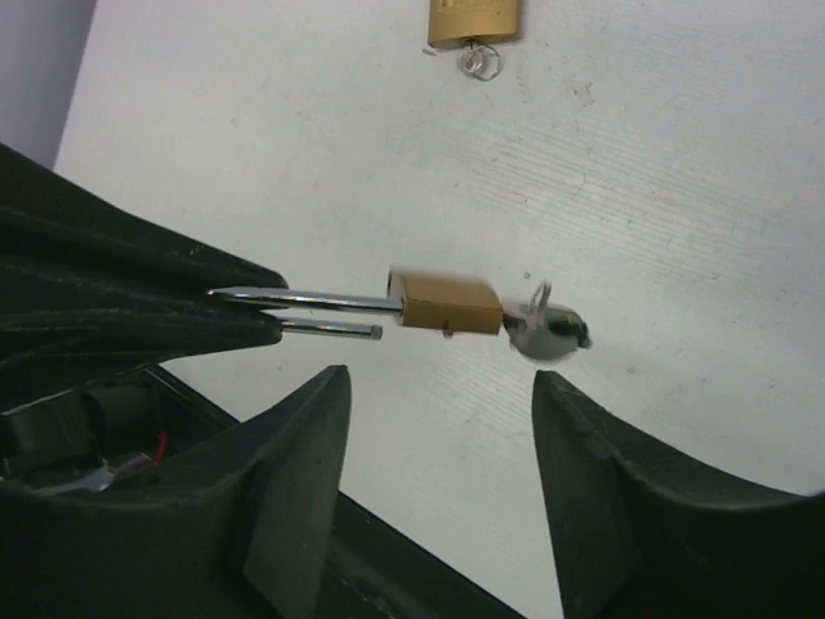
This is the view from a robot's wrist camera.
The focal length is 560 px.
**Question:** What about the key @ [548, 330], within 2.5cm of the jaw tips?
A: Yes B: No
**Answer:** B

